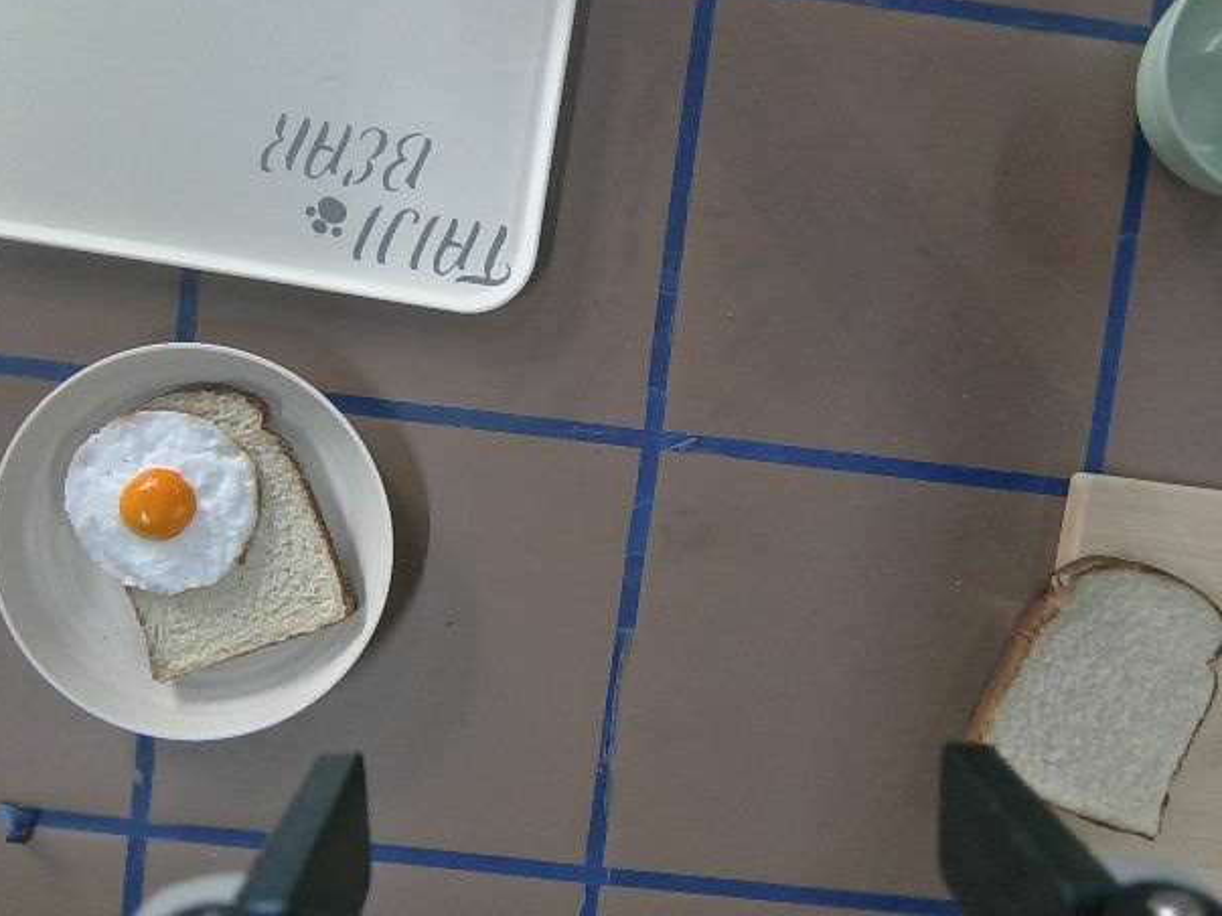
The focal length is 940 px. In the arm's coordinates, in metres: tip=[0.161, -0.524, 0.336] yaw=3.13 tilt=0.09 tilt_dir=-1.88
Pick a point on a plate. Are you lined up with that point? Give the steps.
Plate: at (67, 613)
Spot straight below the gripper: (588, 532)
Gap right in the image ≈ -0.269 m
Gap up in the image ≈ -0.035 m
Image right, in the arm's axes = (cos(yaw), sin(yaw)) = (cos(3.13), sin(3.13)) = (-1.000, 0.012)
Image up, in the arm's axes = (-sin(yaw), cos(yaw)) = (-0.012, -1.000)
Move = gap right · image right + gap up · image up = -0.269 · (-1.000, 0.012) + (-0.035) · (-0.012, -1.000) = (0.269, 0.032) m
Target = tip + move = (0.161, -0.524) + (0.269, 0.032) = (0.430, -0.492) m
Distance to move = √(0.269² + 0.032²) = 0.271 m
Lined up (within 0.02 m)? 0.271 ≥ 0.02, so no
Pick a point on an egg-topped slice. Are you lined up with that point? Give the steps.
Egg-topped slice: at (161, 489)
Spot straight below the gripper: (588, 532)
Gap right in the image ≈ -0.208 m
Gap up in the image ≈ 0.030 m
Image right, in the arm's axes = (cos(yaw), sin(yaw)) = (cos(3.13), sin(3.13)) = (-1.000, 0.012)
Image up, in the arm's axes = (-sin(yaw), cos(yaw)) = (-0.012, -1.000)
Move = gap right · image right + gap up · image up = -0.208 · (-1.000, 0.012) + 0.030 · (-0.012, -1.000) = (0.208, -0.032) m
Target = tip + move = (0.161, -0.524) + (0.208, -0.032) = (0.369, -0.556) m
Distance to move = √(0.208² + (-0.032)²) = 0.210 m
Lined up (within 0.02 m)? 0.210 ≥ 0.02, so no
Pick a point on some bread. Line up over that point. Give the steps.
Bread: at (286, 590)
Spot straight below the gripper: (588, 532)
Gap right in the image ≈ -0.154 m
Gap up in the image ≈ -0.024 m
Image right, in the arm's axes = (cos(yaw), sin(yaw)) = (cos(3.13), sin(3.13)) = (-1.000, 0.012)
Image up, in the arm's axes = (-sin(yaw), cos(yaw)) = (-0.012, -1.000)
Move = gap right · image right + gap up · image up = -0.154 · (-1.000, 0.012) + (-0.024) · (-0.012, -1.000) = (0.154, 0.022) m
Target = tip + move = (0.161, -0.524) + (0.154, 0.022) = (0.315, -0.502) m
Distance to move = √(0.154² + 0.022²) = 0.156 m
Lined up before moving (within 0.02 m)? 0.156 ≥ 0.02, so no
